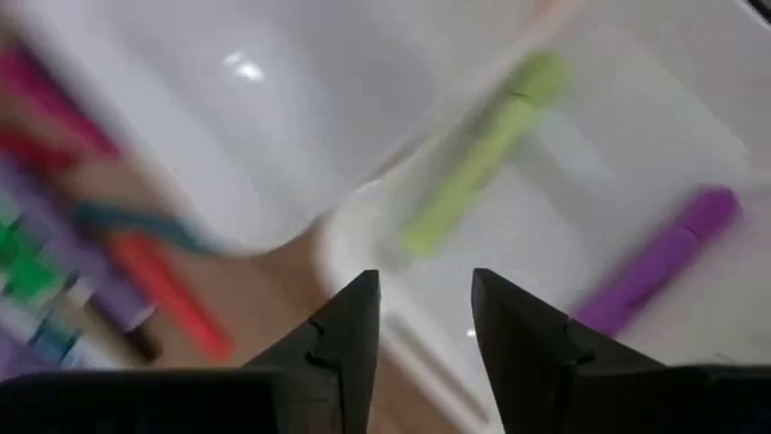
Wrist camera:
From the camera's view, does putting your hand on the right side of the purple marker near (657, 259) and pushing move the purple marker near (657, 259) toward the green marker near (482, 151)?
yes
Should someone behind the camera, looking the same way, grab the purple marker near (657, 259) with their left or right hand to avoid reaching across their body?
right
